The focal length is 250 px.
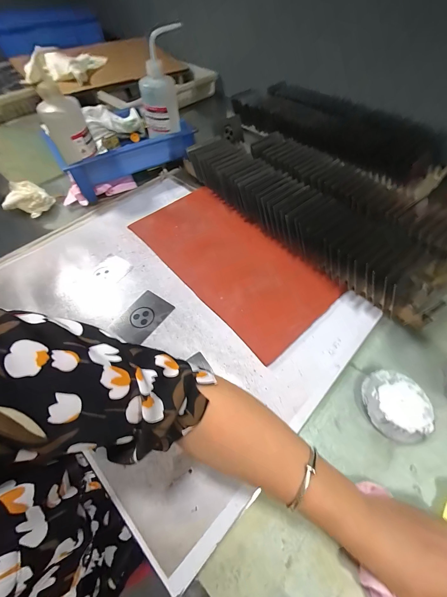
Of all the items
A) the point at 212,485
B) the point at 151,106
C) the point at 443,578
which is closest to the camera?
the point at 443,578

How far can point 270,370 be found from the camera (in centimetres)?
34.8

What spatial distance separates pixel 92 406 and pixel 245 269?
335mm

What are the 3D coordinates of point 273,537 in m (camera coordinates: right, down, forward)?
(0.051, 0.245, 0.260)

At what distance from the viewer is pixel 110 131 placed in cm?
63.3

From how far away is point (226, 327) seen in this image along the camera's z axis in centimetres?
38.3

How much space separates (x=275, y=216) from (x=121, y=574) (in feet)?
1.828

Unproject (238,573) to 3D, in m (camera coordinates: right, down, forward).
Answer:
(0.014, 0.266, 0.245)

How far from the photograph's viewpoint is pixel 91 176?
54.7cm

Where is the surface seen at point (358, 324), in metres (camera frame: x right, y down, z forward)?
(0.206, 0.040, 0.387)

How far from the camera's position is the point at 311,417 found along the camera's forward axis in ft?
1.038

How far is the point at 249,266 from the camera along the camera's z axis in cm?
46.0

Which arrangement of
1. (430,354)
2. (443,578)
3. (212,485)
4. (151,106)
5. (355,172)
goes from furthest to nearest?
(151,106)
(355,172)
(430,354)
(212,485)
(443,578)

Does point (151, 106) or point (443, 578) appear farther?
point (151, 106)

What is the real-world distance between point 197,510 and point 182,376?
161mm

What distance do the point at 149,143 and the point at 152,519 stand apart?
2.139ft

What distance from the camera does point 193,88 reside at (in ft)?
2.908

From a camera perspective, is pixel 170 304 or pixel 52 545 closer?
pixel 52 545

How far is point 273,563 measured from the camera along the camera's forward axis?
249 millimetres

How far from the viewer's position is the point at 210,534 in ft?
0.833

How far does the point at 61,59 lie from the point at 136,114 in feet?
1.730

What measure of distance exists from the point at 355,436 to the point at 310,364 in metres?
0.097

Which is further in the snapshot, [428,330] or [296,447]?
[428,330]
